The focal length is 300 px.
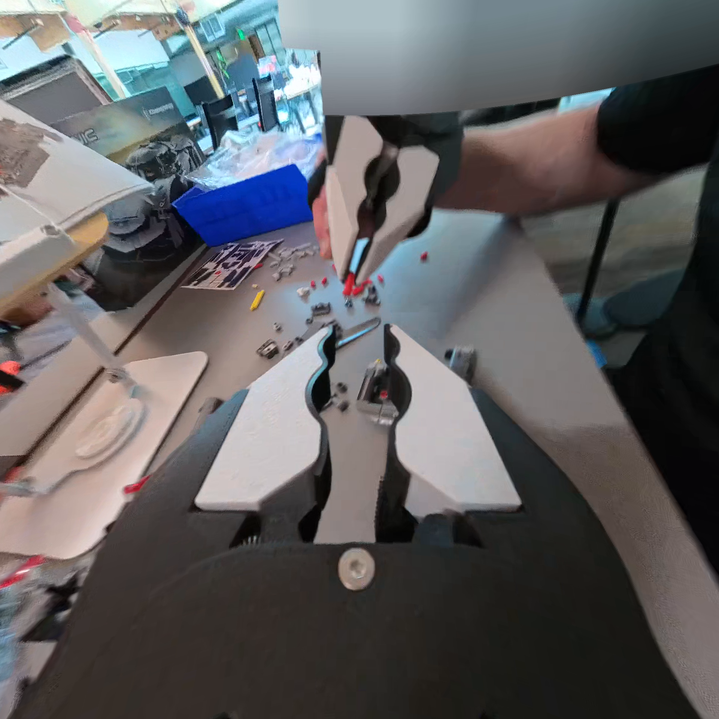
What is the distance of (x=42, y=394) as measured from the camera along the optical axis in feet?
1.471

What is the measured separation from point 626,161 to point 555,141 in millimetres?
70

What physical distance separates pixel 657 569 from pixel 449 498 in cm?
16.0

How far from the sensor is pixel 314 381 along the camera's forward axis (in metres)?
0.097

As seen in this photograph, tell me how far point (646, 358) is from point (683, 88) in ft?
0.693

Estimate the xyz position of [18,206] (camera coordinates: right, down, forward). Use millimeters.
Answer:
(-298, -134, 264)

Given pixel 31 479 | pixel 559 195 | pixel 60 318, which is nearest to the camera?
pixel 31 479

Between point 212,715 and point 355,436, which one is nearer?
point 212,715

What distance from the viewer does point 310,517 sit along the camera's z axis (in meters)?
0.206

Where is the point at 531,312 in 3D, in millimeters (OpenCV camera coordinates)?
(154, -42, 270)

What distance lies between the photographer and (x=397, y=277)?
0.373m

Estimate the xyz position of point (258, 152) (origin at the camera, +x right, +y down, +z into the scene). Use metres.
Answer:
(-0.210, -0.430, 0.627)

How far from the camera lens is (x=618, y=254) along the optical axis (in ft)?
4.405

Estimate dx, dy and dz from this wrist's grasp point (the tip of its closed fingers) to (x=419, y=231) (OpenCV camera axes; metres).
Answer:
(0.044, -0.080, 0.073)

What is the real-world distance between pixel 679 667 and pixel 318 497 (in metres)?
0.172

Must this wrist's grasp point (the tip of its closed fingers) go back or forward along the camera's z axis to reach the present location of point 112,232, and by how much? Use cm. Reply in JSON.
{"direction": "forward", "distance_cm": 38.6}

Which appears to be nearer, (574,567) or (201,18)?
(574,567)

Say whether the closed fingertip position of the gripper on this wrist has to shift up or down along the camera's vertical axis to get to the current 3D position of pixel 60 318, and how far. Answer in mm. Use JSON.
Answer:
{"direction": "up", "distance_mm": 406}

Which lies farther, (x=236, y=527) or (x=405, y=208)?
(x=405, y=208)

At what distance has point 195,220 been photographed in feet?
2.010

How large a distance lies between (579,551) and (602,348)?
1.302 m

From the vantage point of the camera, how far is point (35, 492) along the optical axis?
286mm

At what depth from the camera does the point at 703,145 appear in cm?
25.6

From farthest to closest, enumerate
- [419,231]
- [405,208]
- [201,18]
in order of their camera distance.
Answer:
[201,18] → [419,231] → [405,208]

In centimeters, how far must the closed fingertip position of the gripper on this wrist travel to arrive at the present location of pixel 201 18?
780.1

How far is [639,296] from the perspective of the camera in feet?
1.333

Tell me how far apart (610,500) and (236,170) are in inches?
29.49
